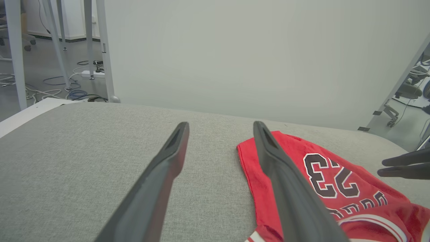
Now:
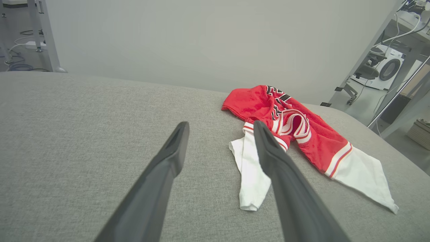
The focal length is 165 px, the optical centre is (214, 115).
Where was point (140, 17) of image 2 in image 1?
[183, 54]
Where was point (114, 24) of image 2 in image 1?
[161, 60]
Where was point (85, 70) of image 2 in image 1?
[134, 98]
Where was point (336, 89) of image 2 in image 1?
[374, 113]
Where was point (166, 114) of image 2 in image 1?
[211, 142]
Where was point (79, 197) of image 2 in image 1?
hidden
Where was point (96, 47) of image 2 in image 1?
[145, 79]
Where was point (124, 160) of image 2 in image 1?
[183, 185]
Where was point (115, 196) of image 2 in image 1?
[180, 216]
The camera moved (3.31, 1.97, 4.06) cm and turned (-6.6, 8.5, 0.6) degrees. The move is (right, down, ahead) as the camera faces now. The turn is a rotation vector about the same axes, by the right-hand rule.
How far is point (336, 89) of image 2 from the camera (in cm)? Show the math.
Match in image 1: (374, 113)
Lens distortion: too large to triangulate
Depth: about 79.3 cm
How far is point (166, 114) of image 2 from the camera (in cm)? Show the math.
Match in image 1: (211, 142)
Lens distortion: small
Without the rotation = (211, 142) rotated by (6.6, -8.5, -0.6) degrees = (187, 123)
Disparity in x = 187 - 166 = 21 px
Pixels from centre = 187 - 214 = -27 px
Depth = (focal length * move right - pixels from centre * move ahead) / disparity = (165 * 3.31 - (-27) * 4.06) / 21 = (546.15 - (-109.62)) / 21 = 655.77 / 21 = 31.2 cm
